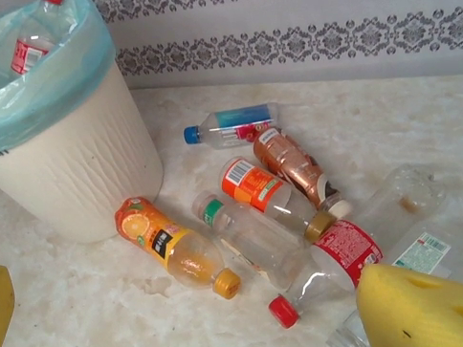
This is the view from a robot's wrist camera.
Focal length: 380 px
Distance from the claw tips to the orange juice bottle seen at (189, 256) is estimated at thirty-eight centimetres.
